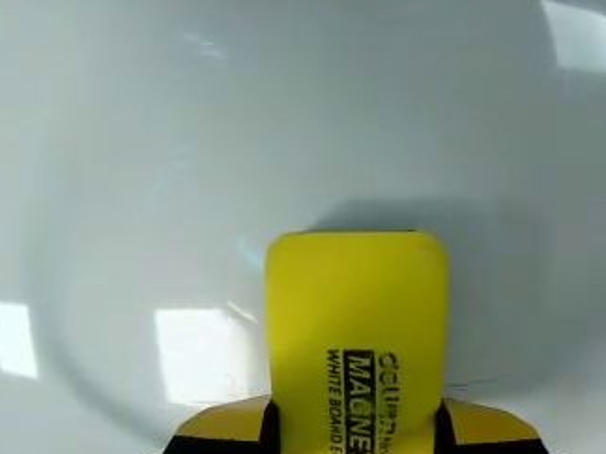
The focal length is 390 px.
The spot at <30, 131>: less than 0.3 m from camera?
yes
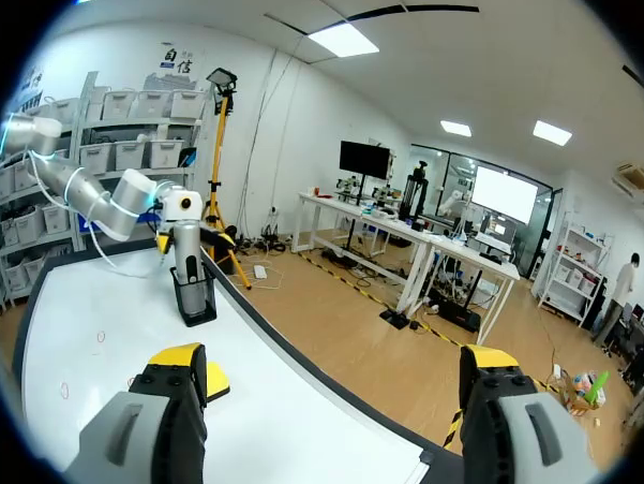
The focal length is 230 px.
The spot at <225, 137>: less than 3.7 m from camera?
yes
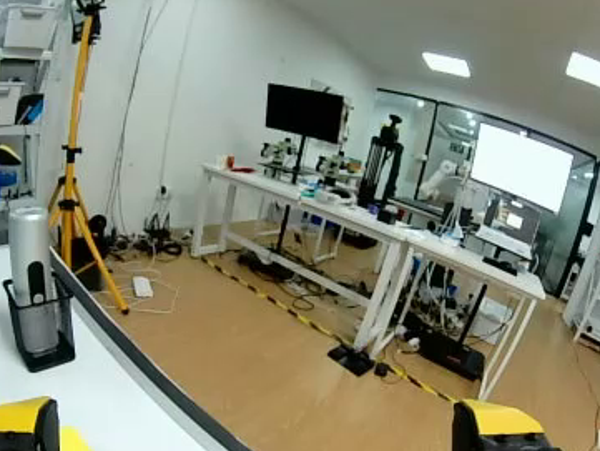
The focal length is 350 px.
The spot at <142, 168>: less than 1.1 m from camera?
no
